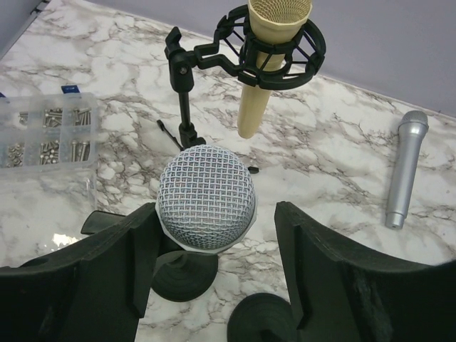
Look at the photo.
To swap the places of the cream microphone @ (276, 19) and the white microphone @ (206, 201), which way in the image must the white microphone @ (206, 201) move, right or left?
1: right 2: left
=> 1
If the arm is centered on the cream microphone @ (276, 19) and needs to be centered on the white microphone @ (206, 201), does it move left or right in the camera view?
1: right 2: left
=> 2
